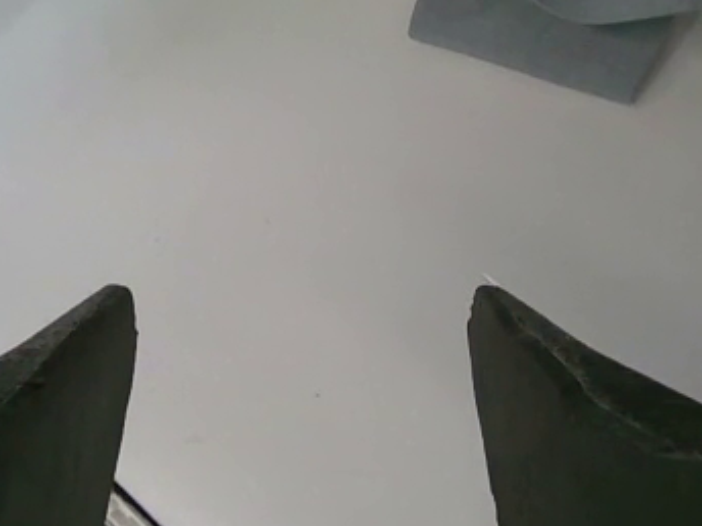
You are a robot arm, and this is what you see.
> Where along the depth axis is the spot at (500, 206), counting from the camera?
approximately 38.0 centimetres
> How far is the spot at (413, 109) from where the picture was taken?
approximately 40.8 centimetres
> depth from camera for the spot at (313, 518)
approximately 34.9 centimetres
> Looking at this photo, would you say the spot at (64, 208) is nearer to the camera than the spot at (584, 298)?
no
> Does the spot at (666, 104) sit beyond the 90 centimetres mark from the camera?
no
